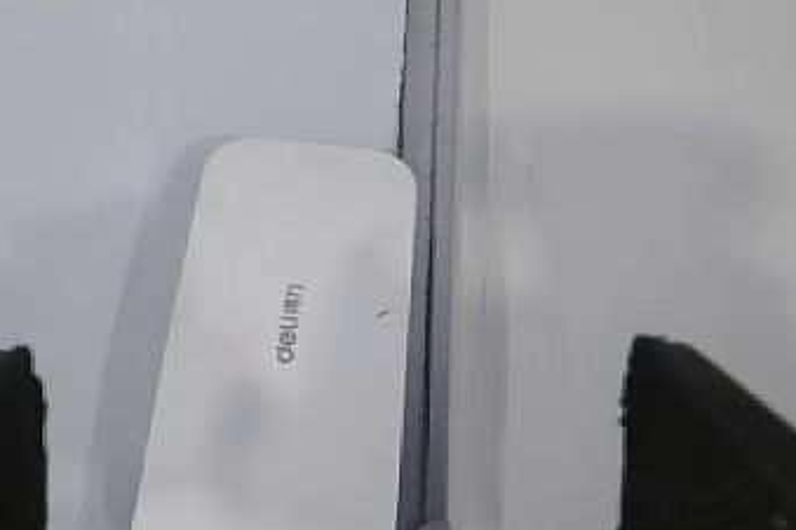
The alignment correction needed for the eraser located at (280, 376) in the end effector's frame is 1.0 centimeters to the left and 8.9 centimeters down.
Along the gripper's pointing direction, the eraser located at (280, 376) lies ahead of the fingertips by 13.9 centimeters.
